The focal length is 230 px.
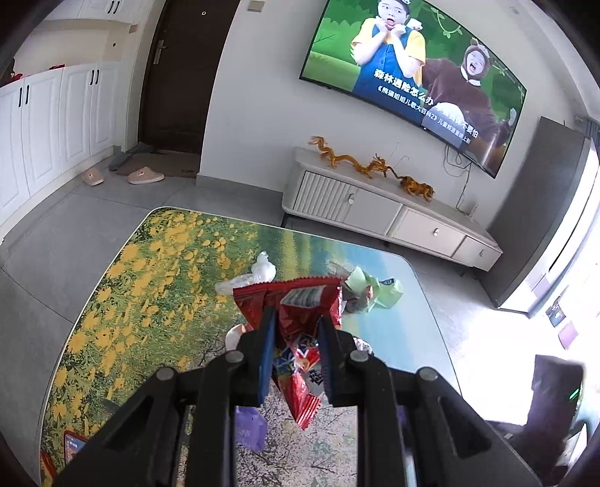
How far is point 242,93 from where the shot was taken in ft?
3.487

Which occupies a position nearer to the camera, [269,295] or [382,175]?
[269,295]

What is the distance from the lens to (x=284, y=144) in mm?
1255

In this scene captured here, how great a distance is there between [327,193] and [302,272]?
33.35 inches

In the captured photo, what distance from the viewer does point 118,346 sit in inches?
7.71

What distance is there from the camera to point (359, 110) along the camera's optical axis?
3.612ft

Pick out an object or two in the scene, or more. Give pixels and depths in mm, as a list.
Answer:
- red snack wrapper [300, 311]: 110 mm
- desk [150, 270]: 297 mm

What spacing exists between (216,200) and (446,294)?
5.305ft

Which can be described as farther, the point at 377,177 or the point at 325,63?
the point at 377,177

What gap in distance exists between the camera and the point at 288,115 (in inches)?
44.95

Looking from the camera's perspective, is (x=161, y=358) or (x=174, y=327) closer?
(x=161, y=358)

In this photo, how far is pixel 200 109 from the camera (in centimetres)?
156.3

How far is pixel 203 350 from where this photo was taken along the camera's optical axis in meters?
0.237

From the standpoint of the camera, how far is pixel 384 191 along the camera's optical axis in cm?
113.8

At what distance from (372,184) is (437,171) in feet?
2.138

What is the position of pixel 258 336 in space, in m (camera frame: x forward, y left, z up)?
(0.088, 0.015, -0.034)

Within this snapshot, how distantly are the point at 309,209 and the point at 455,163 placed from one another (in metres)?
1.141

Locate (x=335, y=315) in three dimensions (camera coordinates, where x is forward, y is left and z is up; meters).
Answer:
(0.110, -0.019, -0.032)
